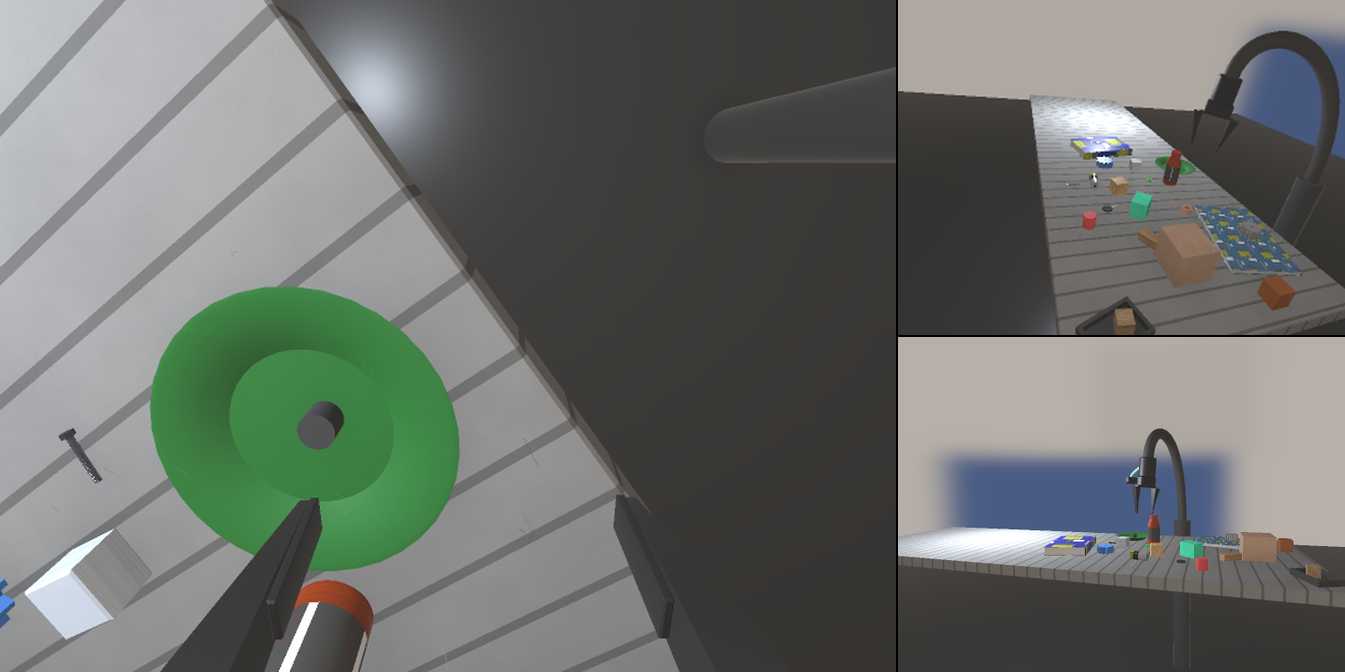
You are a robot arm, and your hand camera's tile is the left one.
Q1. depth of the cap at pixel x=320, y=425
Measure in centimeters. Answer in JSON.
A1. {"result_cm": 23.2}

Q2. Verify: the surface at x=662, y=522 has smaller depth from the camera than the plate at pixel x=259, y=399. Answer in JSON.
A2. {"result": false}

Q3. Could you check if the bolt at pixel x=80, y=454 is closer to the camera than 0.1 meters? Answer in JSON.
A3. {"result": false}

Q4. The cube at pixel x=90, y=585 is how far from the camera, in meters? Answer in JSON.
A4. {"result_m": 0.260}

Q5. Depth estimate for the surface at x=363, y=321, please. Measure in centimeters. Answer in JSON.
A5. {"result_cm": 22.0}

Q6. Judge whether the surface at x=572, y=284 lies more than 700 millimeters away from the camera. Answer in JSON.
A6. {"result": true}

